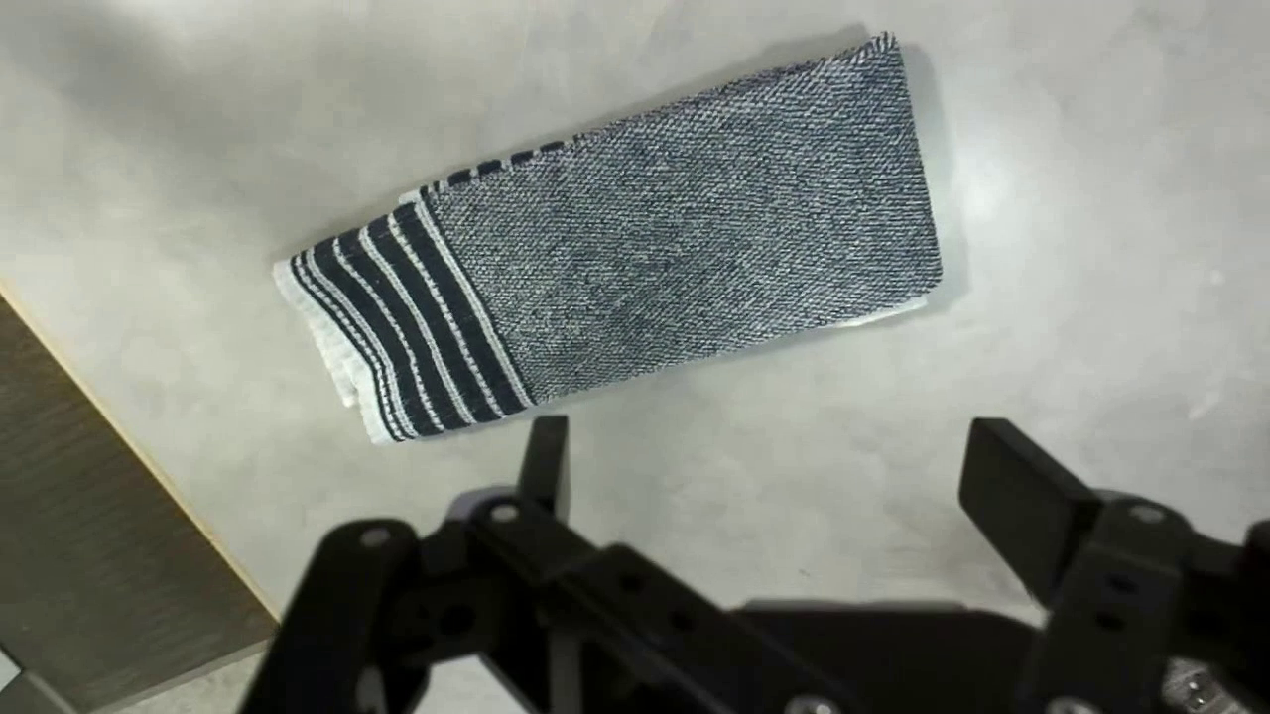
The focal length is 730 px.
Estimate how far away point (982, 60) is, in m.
0.409
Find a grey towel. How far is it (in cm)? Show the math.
Pixel: (698, 231)
Edges: (320, 348), (920, 161)
Apparent span = sqrt((920 - 320)**2 + (348 - 161)**2) = 628 px
Physical span ~ 39.4 cm
Depth = focal length * physical span / apparent span = 730 * 39.4 / 628 = 45.8 cm
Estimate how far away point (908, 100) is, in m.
0.405
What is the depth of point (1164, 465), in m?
0.503
